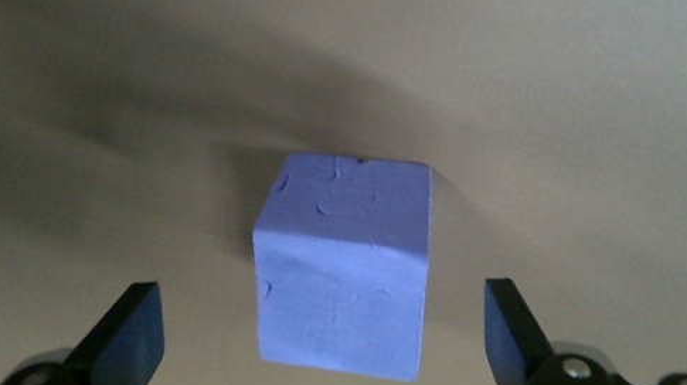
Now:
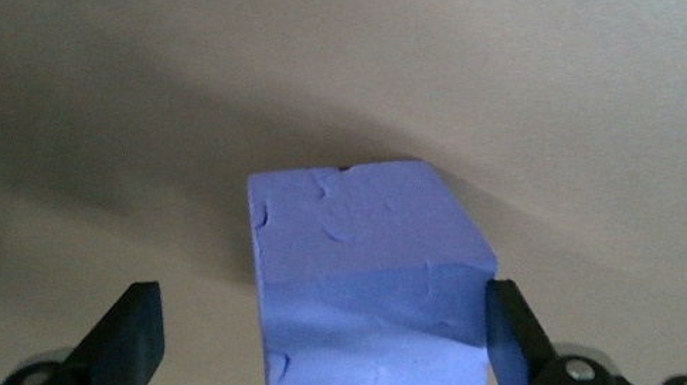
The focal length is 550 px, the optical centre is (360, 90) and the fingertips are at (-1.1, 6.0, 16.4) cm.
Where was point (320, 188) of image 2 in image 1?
[334, 173]
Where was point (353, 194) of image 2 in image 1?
[355, 182]
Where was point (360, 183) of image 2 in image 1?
[366, 174]
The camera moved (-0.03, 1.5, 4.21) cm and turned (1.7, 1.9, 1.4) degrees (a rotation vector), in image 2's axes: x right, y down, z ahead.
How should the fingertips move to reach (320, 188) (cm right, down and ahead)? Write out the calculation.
Same point in image 1: (334, 173)
Lens distortion: small
Without the rotation = (334, 173) rotated by (-1.7, -1.9, -1.4) degrees = (318, 191)
Disparity in y = 191 - 188 = 3 px, too small to triangulate
Depth: about 17.1 cm
Right of the camera = (x - centre x) * depth / focal length = (320 - 360) * 17.1 / 550 = -1.2 cm
Down from the camera = (y - centre y) * depth / focal length = (188 - 90) * 17.1 / 550 = 3.0 cm
From the fingertips = (right, down, depth) - fingertips = (-1.2, 3.0, 17.1) - (-1.1, 6.0, 16.4) = (-0.1, -3.0, 0.7) cm
Between the fingers? no
